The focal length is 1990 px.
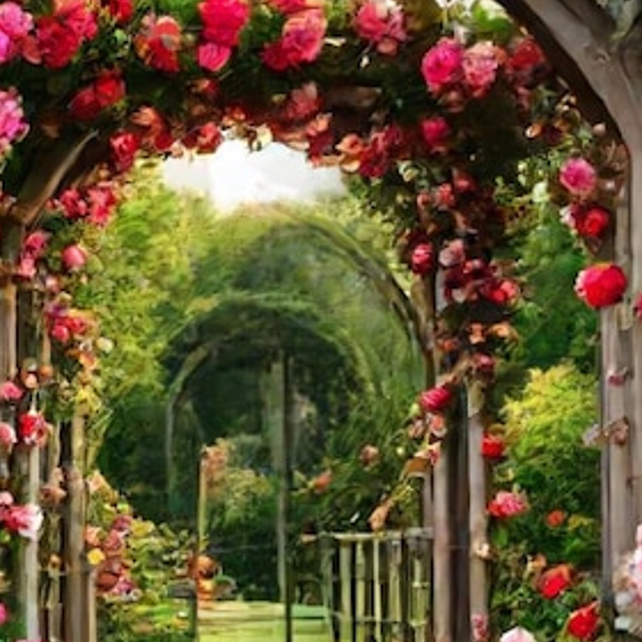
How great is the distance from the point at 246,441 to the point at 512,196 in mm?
12692

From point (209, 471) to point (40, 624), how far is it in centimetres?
1217

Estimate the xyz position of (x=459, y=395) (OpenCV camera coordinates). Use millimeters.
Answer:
(569, 307, 8202)

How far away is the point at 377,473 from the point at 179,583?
2961mm

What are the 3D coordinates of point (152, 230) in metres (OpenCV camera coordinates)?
(-1.21, -0.65, 14.29)

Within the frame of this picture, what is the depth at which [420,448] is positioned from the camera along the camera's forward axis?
890cm

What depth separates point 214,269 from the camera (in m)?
16.2

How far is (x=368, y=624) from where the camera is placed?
12.3m

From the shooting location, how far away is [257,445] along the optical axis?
2023cm

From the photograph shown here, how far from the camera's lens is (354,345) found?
15.1 metres

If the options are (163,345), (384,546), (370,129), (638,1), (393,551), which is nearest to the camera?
(638,1)

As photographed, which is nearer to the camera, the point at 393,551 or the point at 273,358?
the point at 393,551

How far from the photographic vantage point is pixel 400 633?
9790 millimetres

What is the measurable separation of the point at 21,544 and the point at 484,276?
208 centimetres

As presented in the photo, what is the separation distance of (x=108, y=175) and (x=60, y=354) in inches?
37.8

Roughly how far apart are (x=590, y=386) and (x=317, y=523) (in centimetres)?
737

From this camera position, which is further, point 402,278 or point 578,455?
point 402,278

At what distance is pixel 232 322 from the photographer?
1634 centimetres

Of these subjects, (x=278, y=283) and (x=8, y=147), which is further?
(x=278, y=283)

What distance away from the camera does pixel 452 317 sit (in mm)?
7991

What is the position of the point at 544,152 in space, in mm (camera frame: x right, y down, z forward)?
(811, -612, 7302)

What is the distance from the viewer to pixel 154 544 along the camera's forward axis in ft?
48.2

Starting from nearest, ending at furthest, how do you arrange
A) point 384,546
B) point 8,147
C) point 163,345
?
point 8,147
point 384,546
point 163,345
